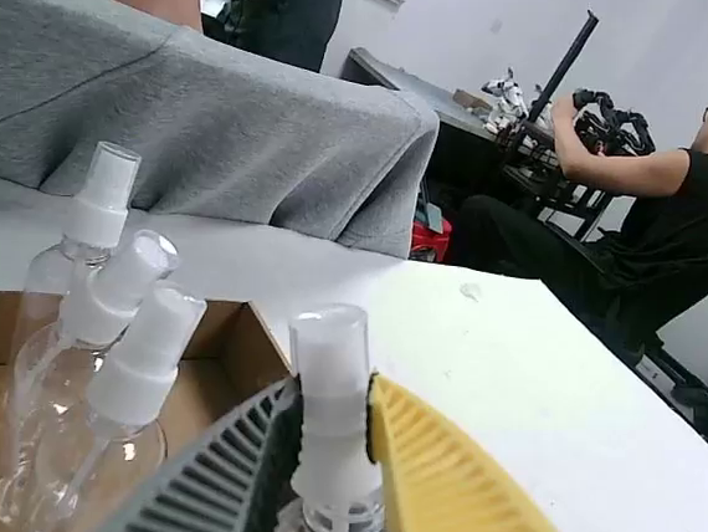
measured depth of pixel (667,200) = 143 cm
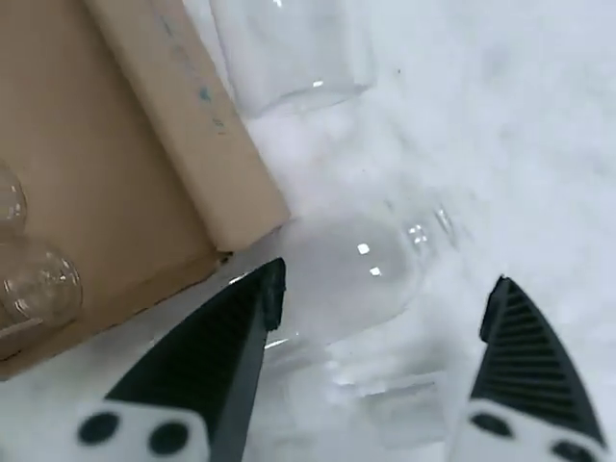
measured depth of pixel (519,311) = 11 cm
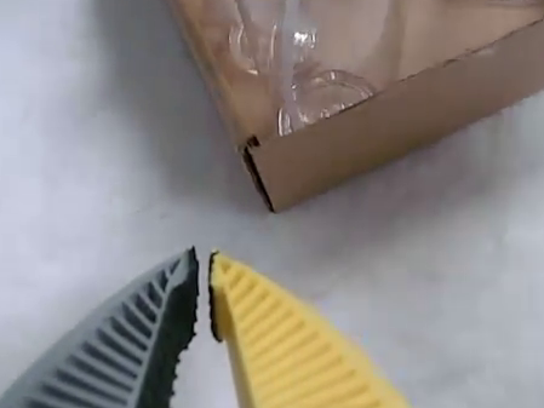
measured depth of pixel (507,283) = 17 cm
